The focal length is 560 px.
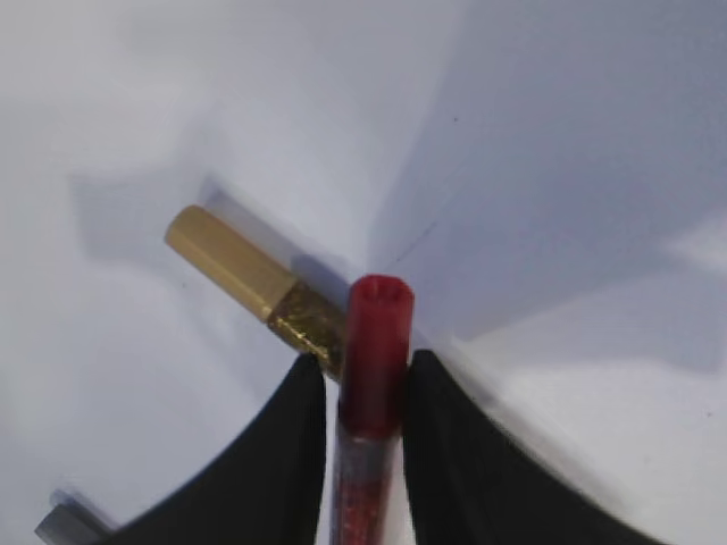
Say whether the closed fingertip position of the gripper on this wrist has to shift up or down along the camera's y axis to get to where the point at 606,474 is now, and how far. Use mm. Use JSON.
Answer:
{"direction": "down", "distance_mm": 28}

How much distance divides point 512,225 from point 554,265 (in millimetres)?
12

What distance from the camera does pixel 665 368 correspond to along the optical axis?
0.121 m

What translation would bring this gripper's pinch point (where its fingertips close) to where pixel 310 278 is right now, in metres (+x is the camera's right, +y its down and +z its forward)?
(-0.013, -0.018, 0.018)

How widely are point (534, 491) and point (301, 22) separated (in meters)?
0.099

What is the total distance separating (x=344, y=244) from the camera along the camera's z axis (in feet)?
0.439

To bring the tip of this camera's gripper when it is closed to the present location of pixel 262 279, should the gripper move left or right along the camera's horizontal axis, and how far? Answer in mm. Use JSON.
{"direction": "left", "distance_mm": 23}

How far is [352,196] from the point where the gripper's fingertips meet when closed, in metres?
0.039

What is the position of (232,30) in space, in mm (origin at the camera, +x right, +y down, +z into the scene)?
(-30, -49, 124)

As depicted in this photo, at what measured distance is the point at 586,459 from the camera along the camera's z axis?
13.4 centimetres

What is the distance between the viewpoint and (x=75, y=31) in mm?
136

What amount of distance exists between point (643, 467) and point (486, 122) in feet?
0.287

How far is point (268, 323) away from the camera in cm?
13.4

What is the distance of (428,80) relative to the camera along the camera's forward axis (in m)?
0.115

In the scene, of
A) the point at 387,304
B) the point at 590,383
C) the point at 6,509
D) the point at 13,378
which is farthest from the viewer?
the point at 6,509

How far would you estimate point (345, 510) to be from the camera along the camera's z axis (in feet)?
0.416

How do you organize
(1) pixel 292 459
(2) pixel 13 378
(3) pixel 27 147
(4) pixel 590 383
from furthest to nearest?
1. (2) pixel 13 378
2. (3) pixel 27 147
3. (4) pixel 590 383
4. (1) pixel 292 459

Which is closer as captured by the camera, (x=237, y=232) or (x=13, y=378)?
(x=237, y=232)

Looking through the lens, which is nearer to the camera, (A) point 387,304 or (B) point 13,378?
(A) point 387,304

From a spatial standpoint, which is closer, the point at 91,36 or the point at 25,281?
the point at 91,36

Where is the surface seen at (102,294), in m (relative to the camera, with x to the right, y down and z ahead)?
(-0.076, 0.013, 0.162)

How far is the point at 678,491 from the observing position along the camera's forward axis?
130mm

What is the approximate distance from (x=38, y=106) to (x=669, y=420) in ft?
0.563

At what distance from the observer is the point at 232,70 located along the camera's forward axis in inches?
5.01

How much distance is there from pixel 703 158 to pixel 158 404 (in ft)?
0.511

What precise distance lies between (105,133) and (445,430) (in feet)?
0.371

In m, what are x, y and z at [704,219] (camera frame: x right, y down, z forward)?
(0.066, -0.006, 0.109)
